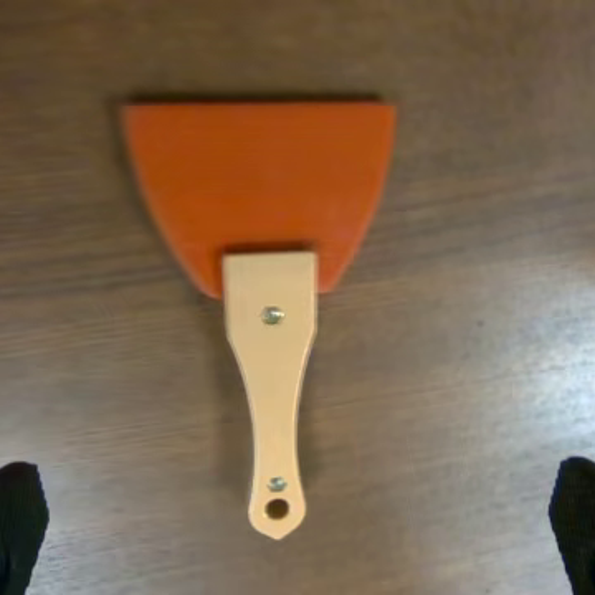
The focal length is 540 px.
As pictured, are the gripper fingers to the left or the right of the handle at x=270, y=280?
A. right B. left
A. right
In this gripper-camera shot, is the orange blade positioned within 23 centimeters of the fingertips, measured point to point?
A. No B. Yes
B. Yes
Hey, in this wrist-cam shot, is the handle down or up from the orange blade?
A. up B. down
B. down
